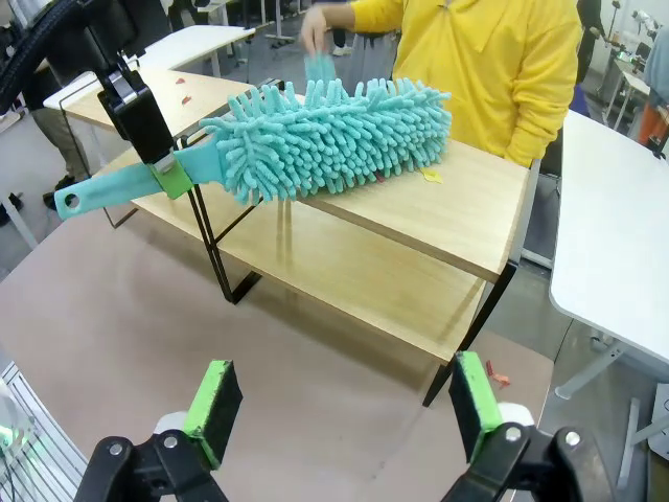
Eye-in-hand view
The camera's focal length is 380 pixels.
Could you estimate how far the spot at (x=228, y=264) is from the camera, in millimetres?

Its depth is about 769mm.

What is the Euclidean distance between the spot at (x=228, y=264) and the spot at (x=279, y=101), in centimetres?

It's about 50.6cm.

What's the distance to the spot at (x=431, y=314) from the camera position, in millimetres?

Its depth is about 509mm.

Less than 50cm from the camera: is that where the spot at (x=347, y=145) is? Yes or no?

yes

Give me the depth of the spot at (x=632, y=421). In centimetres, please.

About 108.3cm.

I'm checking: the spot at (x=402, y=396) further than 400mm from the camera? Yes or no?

yes

